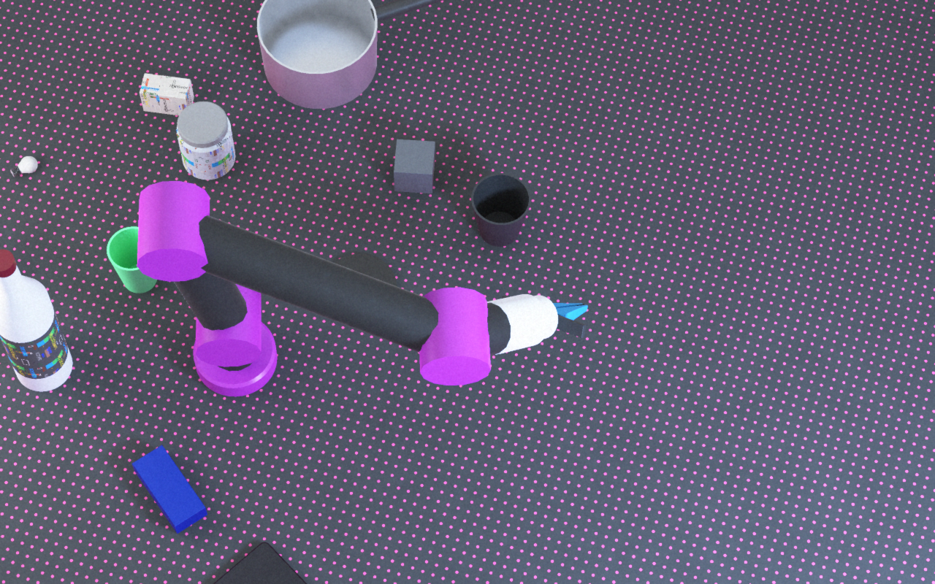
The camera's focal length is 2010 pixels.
> Looking at this photo, what's the depth of the jar seen at x=205, y=140? No need to be exact.
2.7 m
> Find the distance between the bulb seen at x=25, y=166 and the camera. No need to be exact.
2.8 m
> What's the depth of the block seen at x=414, y=166 in this frame? No need to be exact.
2.8 m
> What's the spatial distance between the block seen at x=414, y=166 and the jar seen at x=205, y=140? No need to be exact.
0.3 m
> Depth of the cup seen at x=127, y=260 from the viewer? No need to be exact.
2.7 m
> Q: distance between the point at x=266, y=25 and the cup seen at x=127, y=260? No need to be exact.
0.4 m
> What distance separates the point at x=191, y=144 from the camera? No need to be exact.
2.8 m
> what depth is the point at x=163, y=470 at
No need to be exact.
2.6 m
